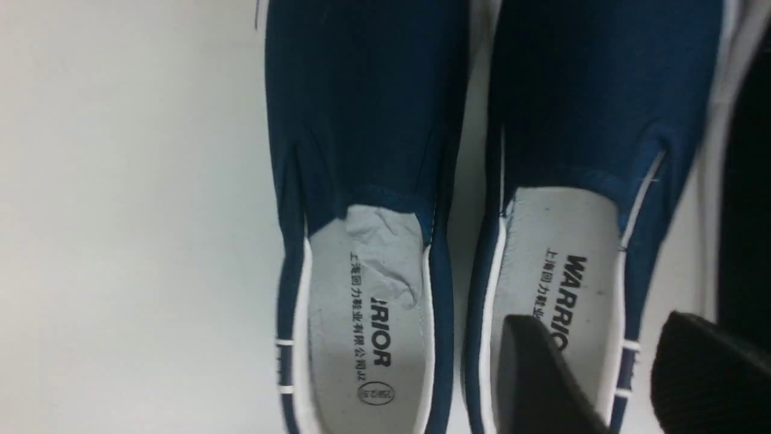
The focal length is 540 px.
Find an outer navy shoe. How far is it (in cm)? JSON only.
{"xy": [603, 62], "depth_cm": 18.5}
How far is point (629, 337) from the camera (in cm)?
20.3
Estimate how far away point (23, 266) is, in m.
0.30
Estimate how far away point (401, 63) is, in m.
0.19
